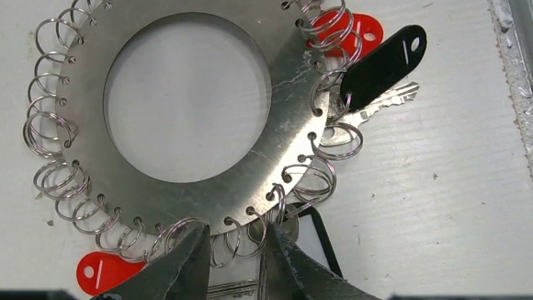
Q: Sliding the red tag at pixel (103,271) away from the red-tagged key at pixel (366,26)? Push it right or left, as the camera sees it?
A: Left.
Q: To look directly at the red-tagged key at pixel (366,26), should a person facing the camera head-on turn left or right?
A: Left.
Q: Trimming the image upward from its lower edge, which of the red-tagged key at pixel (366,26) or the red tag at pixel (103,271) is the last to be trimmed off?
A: The red-tagged key.
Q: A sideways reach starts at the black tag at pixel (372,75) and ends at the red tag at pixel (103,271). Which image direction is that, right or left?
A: Left.
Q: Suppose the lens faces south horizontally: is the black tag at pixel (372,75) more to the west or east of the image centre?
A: West.
